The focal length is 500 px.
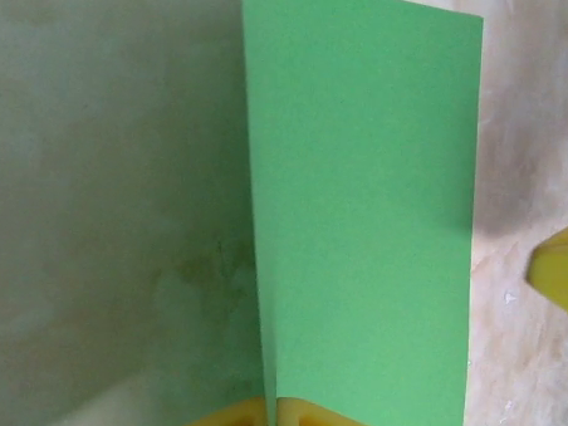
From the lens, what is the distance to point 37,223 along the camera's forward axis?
0.286 ft

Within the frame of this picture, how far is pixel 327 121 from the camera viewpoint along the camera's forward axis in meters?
0.141

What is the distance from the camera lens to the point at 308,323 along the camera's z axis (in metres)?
0.143

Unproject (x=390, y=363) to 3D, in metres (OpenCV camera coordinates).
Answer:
(0.039, 0.056, 0.181)

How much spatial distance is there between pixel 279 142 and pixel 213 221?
0.092 ft

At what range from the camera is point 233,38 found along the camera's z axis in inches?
4.53

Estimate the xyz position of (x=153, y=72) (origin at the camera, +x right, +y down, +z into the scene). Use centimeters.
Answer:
(-2.6, -2.9, 10.2)

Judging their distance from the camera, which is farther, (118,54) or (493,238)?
(493,238)

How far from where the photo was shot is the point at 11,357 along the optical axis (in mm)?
86

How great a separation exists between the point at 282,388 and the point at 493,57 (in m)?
0.167

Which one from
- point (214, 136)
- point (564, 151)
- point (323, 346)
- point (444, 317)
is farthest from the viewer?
point (564, 151)

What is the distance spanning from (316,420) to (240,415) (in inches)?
0.49

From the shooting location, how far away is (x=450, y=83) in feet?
0.628

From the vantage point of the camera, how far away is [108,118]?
0.313ft

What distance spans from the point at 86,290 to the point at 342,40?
0.318 ft

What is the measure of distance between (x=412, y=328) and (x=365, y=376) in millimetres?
33

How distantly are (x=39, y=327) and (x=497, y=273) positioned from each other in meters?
0.221

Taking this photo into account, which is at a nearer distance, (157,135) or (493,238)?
(157,135)

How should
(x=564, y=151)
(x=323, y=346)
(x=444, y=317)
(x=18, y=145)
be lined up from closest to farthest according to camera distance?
(x=18, y=145) < (x=323, y=346) < (x=444, y=317) < (x=564, y=151)

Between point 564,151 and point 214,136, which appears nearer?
point 214,136

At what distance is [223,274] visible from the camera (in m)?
0.120

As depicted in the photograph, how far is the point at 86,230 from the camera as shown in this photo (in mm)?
94

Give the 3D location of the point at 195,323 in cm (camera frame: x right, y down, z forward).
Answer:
(-2.1, 2.6, 11.5)
